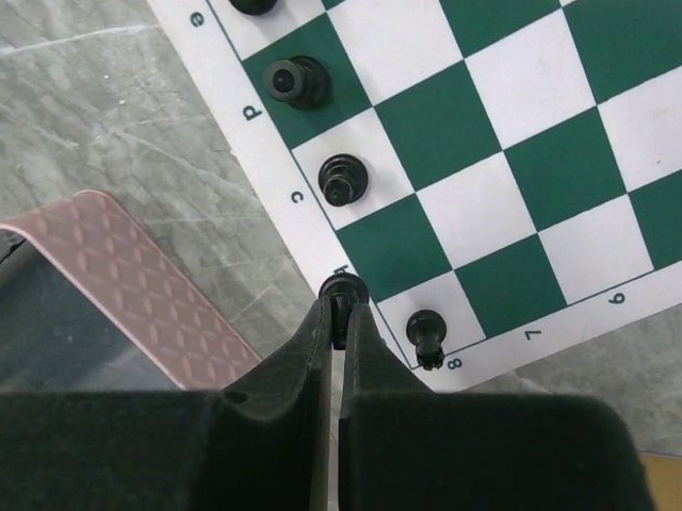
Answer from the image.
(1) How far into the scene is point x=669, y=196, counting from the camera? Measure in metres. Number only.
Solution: 0.174
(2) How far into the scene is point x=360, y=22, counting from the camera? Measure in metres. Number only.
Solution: 0.166
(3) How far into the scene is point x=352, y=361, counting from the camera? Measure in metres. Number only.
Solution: 0.093
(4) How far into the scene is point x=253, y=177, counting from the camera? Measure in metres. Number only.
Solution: 0.189
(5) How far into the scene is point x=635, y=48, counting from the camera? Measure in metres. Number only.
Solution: 0.159
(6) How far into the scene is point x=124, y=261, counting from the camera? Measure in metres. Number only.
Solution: 0.181
